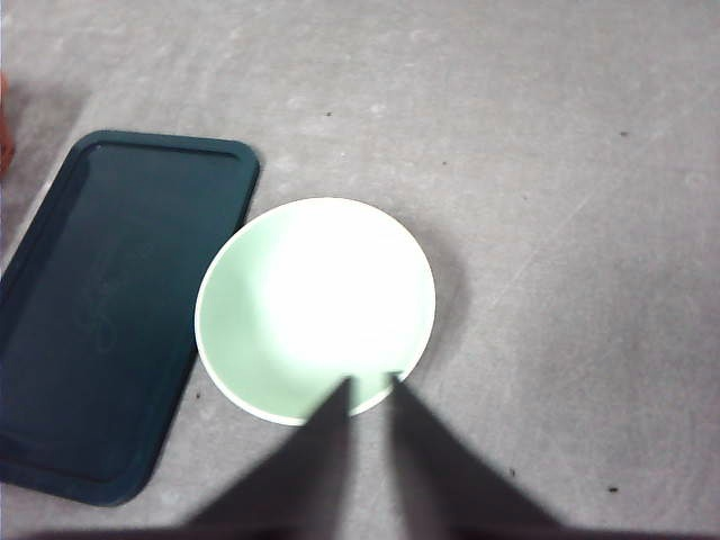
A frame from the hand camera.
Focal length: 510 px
[request] Find the green bowl and give the pixel.
[reply] (x=316, y=309)
